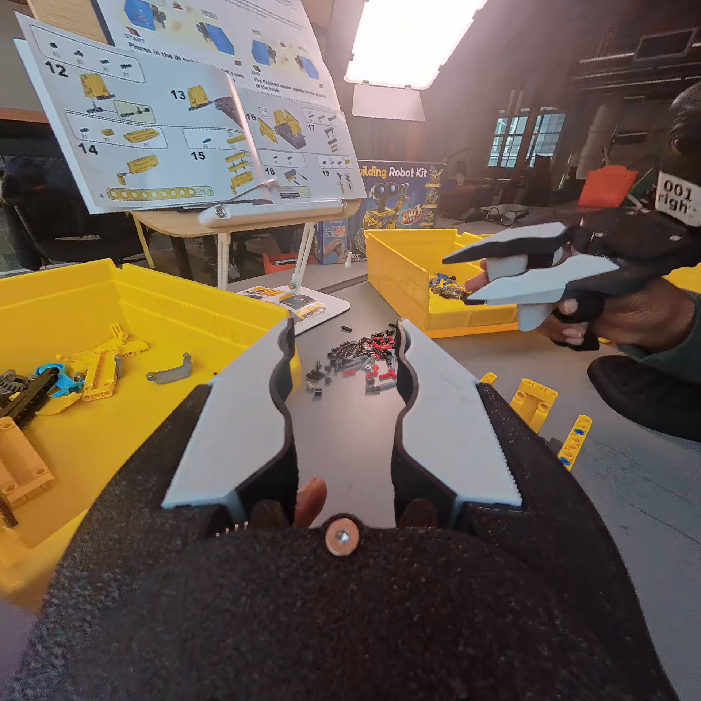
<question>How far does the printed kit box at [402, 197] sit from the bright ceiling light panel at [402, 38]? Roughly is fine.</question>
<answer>27 cm.</answer>
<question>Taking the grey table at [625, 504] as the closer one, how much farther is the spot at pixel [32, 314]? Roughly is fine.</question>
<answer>9 cm.</answer>
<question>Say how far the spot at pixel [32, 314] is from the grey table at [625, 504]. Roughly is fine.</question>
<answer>57 cm.</answer>
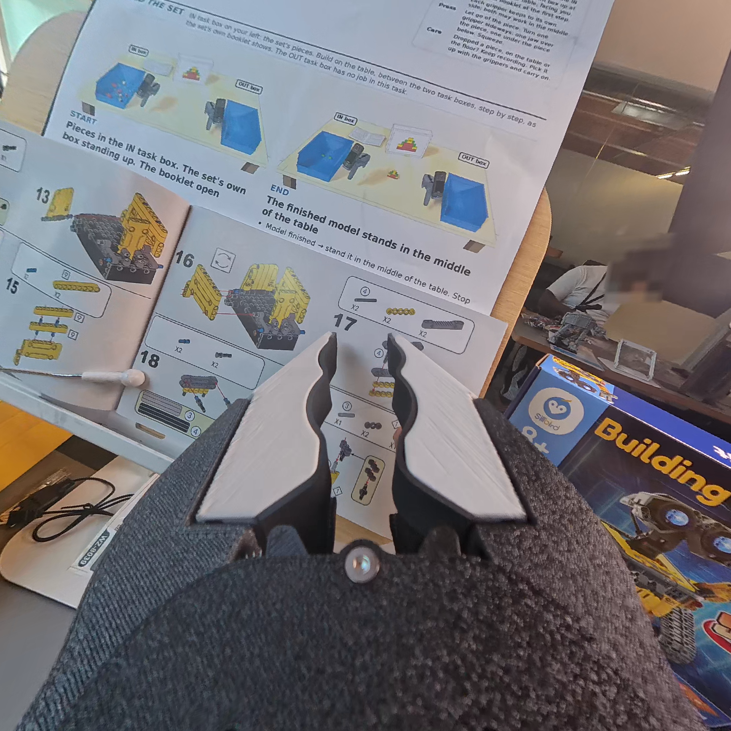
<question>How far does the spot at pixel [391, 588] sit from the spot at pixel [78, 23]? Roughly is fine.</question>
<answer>33 cm.</answer>
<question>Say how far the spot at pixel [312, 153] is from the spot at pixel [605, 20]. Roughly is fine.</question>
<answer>18 cm.</answer>
